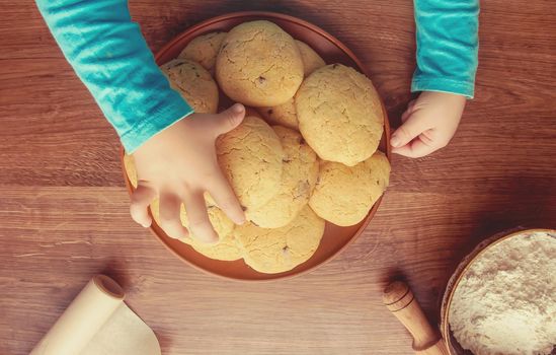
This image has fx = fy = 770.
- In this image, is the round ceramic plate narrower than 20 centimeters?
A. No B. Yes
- A.
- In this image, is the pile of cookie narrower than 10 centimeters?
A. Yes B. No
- B.
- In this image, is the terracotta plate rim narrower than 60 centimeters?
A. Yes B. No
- A.
